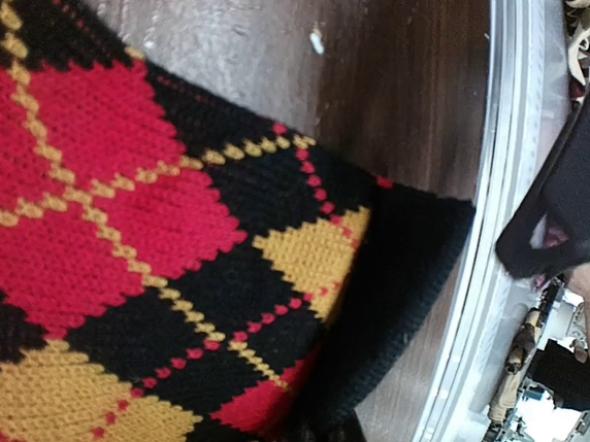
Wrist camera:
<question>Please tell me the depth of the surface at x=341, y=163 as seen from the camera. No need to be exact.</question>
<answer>roughly 7 cm</answer>
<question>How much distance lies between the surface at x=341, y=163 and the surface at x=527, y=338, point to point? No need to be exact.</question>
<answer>roughly 47 cm</answer>
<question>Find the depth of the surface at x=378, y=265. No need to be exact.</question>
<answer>roughly 8 cm</answer>
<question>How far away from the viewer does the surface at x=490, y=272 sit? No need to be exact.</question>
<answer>roughly 20 cm</answer>
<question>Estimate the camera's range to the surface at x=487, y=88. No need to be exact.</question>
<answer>roughly 14 cm</answer>
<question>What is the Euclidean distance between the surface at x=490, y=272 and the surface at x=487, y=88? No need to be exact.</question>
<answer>roughly 12 cm</answer>
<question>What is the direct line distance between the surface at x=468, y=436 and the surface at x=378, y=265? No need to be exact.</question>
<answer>roughly 49 cm</answer>
